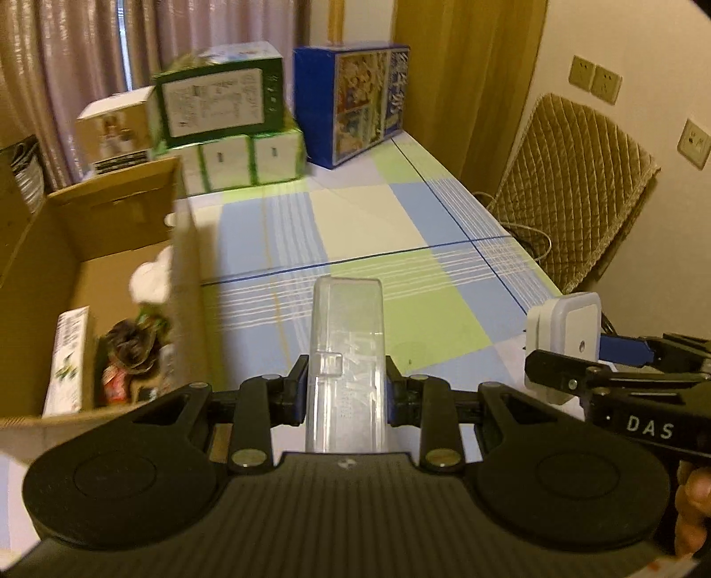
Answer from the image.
- In three-dimensional space, how far apart are point column 306, row 265 and point column 341, row 142?
[A] 143 mm [B] 285 mm
- [B] 285 mm
- Depth of point column 306, row 265 from the viewer?
[A] 254 mm [B] 429 mm [C] 151 mm [D] 89 mm
- [B] 429 mm
- Find the depth of point column 371, row 136.
[A] 326 mm [B] 657 mm [C] 80 mm [D] 162 mm
- [B] 657 mm
- What distance separates point column 238, row 140 from the camera?
[A] 801 mm [B] 483 mm [C] 1330 mm
- [B] 483 mm
- How far back from the lens is point column 457, row 95?
[A] 778 mm [B] 411 mm [C] 1473 mm [D] 2789 mm
- [A] 778 mm
- Depth to point column 353, row 134, please.
[A] 598 mm [B] 1979 mm [C] 1088 mm
- [A] 598 mm
- how much farther is point column 341, row 142 compared to point column 139, row 370
[A] 71 mm [B] 300 mm [C] 146 mm
- [B] 300 mm
